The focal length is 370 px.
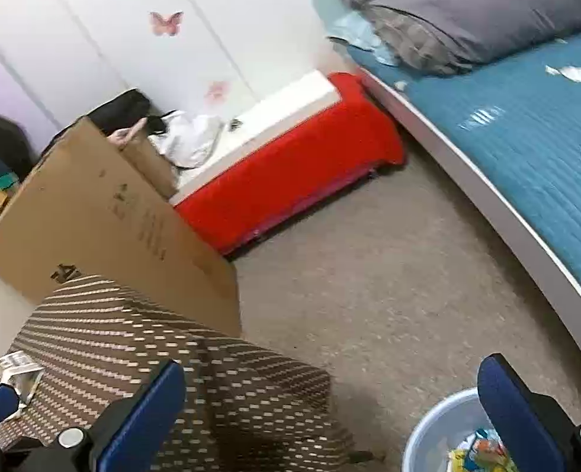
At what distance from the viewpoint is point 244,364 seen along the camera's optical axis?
1.040 ft

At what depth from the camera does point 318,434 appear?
0.349m

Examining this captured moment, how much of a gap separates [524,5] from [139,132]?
122.8cm

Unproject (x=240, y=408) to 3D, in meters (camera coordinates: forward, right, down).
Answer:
(0.290, -0.046, 0.148)

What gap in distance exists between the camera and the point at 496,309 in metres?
0.789

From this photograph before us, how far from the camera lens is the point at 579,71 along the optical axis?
22.15 inches

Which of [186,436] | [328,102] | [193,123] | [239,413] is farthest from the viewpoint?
[193,123]

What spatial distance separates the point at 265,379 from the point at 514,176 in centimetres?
48.2

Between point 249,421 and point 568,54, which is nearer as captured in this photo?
point 249,421

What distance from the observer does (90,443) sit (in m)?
0.065

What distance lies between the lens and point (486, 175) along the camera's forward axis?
561 mm

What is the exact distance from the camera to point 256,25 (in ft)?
3.982

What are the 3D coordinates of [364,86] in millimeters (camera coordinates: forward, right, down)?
(1260, 263, -561)

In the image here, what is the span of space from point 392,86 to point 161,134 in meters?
0.816

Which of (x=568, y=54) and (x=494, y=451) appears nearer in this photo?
(x=494, y=451)

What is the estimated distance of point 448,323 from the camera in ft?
2.771

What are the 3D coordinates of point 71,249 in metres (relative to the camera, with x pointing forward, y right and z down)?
(0.855, -0.590, 0.026)

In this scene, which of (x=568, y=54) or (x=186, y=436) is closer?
(x=186, y=436)

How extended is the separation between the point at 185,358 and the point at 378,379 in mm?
710

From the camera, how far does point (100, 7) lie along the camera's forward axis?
1041 mm

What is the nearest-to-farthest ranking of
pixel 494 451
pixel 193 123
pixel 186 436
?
pixel 186 436, pixel 494 451, pixel 193 123

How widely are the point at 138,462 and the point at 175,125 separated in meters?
1.315

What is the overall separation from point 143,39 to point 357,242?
1.107 meters
